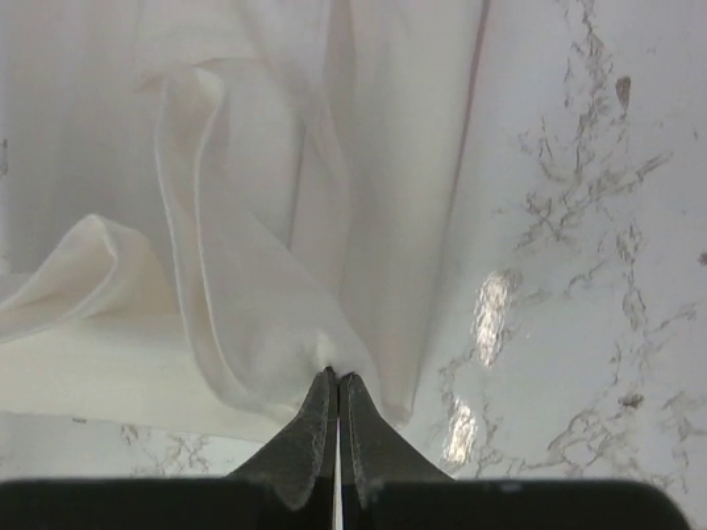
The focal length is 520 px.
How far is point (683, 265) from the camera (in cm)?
26.5
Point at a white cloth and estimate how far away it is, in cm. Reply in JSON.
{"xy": [306, 117], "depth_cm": 27.4}
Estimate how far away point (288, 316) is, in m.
0.159
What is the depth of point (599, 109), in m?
0.254
